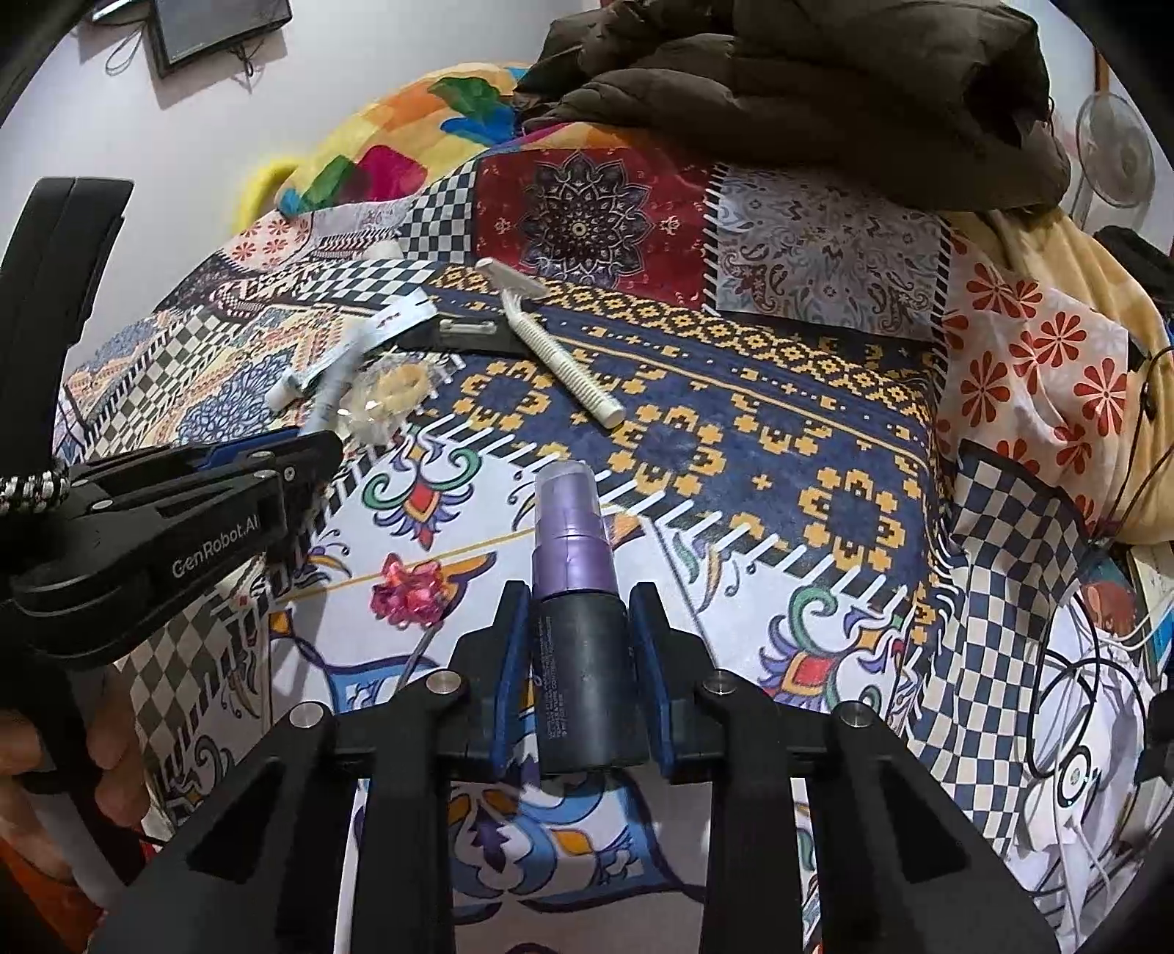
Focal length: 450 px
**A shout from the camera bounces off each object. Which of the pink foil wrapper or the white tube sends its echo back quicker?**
the pink foil wrapper

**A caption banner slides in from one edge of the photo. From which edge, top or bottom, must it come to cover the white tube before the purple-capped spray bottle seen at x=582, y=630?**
top

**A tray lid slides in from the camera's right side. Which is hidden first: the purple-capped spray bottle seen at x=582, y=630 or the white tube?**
the purple-capped spray bottle

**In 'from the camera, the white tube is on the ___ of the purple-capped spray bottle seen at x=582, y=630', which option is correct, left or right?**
left

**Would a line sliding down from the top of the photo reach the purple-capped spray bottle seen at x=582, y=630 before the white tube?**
no

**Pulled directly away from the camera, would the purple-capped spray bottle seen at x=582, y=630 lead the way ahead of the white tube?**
no

